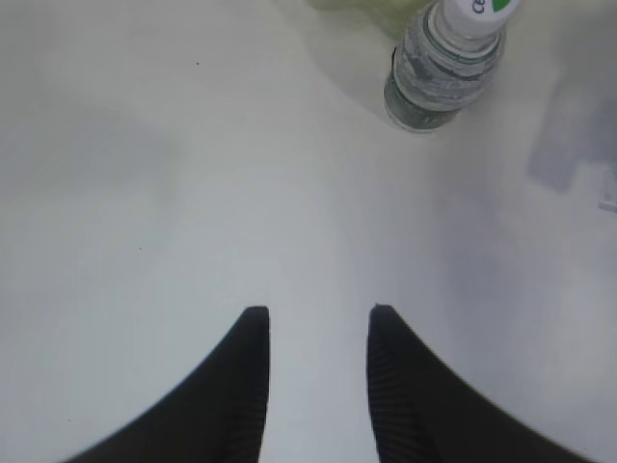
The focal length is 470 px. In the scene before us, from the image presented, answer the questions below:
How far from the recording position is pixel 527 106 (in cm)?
38.0

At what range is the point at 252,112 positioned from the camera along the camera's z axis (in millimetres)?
398

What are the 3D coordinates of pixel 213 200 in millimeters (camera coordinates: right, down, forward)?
(-80, -13, 399)

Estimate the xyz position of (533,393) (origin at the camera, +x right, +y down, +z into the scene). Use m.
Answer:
(0.176, 0.139, 0.374)

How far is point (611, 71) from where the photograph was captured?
37.5cm

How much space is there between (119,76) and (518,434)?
41.8 cm

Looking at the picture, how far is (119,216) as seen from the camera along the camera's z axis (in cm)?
40.6

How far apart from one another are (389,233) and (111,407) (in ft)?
0.901

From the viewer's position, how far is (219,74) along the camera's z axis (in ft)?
1.315

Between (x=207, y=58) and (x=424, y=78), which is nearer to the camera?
(x=424, y=78)

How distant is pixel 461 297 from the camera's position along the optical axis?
0.380 metres

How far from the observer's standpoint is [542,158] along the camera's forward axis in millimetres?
378

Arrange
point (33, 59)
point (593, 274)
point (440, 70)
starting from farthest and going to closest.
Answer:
point (33, 59), point (593, 274), point (440, 70)

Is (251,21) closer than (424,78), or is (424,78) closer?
(424,78)

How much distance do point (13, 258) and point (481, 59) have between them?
0.399m

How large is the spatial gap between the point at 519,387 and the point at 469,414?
0.349 meters

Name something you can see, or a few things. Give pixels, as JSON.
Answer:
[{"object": "water bottle", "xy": [443, 63]}]

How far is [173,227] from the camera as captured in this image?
401 millimetres
